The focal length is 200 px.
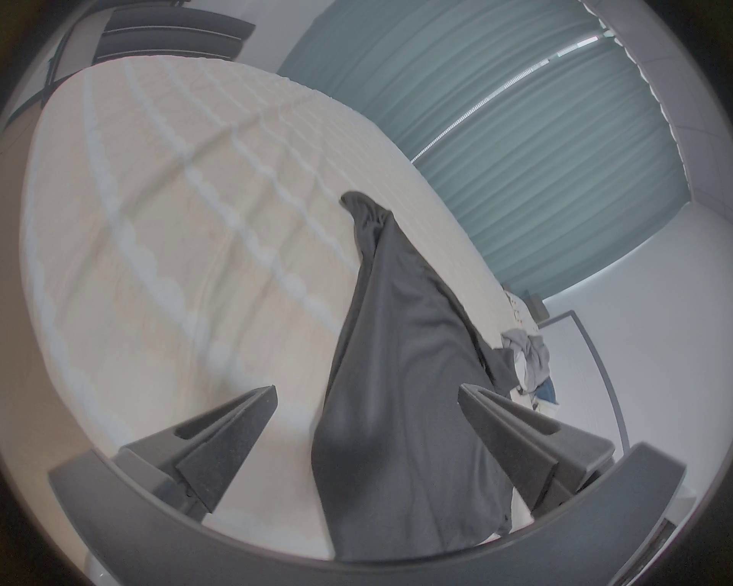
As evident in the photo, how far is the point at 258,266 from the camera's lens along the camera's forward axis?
135 mm

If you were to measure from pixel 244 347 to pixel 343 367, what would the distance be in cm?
6.7

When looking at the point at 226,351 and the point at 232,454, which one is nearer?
the point at 232,454

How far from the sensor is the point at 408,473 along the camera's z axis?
0.416ft

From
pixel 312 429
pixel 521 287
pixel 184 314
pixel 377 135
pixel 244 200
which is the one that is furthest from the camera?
pixel 521 287

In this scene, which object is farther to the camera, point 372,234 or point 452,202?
point 452,202

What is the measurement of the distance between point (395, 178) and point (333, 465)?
63.2 centimetres

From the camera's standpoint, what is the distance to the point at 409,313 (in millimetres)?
232

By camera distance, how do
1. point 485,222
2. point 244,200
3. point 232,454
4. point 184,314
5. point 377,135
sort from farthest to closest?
point 485,222 → point 377,135 → point 244,200 → point 184,314 → point 232,454

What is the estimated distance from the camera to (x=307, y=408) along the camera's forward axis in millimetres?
114

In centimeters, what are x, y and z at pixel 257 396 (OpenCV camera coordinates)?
(-4.9, 4.7, 7.7)

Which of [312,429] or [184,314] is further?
[312,429]

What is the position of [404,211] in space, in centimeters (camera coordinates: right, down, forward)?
(8.6, -18.0, 41.9)

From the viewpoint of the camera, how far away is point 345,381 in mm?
130

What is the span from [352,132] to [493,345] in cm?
73.5

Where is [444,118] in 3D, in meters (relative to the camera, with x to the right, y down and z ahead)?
(0.564, -1.239, 1.066)

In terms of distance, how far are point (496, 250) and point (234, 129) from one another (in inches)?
70.81

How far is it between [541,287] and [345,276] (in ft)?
6.725

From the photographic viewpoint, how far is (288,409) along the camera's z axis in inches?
4.16

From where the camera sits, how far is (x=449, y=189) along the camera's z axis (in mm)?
1349

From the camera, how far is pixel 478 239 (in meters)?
1.463

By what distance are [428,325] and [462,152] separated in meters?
1.530

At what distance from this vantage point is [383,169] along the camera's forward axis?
493mm
